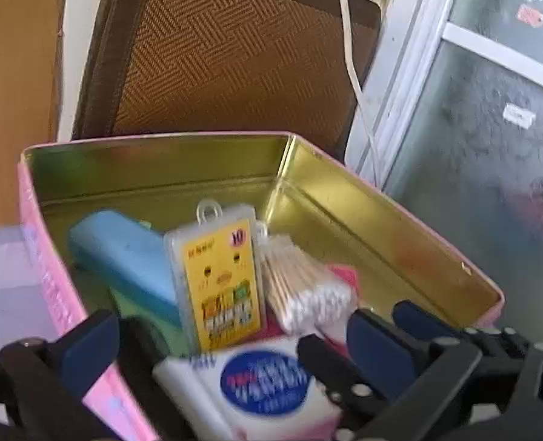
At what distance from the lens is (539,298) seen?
439 millimetres

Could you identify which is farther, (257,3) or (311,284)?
(257,3)

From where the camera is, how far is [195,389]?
0.200 metres

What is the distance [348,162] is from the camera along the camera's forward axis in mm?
604

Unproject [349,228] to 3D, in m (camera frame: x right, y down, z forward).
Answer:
(0.079, 0.008, 0.452)

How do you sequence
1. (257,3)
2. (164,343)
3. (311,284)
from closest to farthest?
(164,343) → (311,284) → (257,3)

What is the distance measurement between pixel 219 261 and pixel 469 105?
1.262ft

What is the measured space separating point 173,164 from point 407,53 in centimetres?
31.5

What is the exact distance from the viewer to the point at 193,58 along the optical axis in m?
0.387

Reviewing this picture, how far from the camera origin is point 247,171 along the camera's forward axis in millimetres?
479

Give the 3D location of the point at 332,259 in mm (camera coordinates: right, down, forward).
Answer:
(59, 38, 438)

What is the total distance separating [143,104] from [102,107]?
0.125 ft

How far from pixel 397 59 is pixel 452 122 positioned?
0.340ft

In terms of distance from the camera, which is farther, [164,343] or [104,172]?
[104,172]

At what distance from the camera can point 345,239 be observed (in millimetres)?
452

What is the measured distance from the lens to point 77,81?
35.1cm

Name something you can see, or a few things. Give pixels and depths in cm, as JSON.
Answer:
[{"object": "white tissue pack", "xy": [263, 386], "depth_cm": 21.9}, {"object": "pink tin box", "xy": [385, 212], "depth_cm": 41.4}, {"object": "yellow card", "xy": [220, 280], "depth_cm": 24.0}, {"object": "blue case", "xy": [124, 261], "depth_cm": 27.8}]

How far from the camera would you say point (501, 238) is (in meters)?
0.471
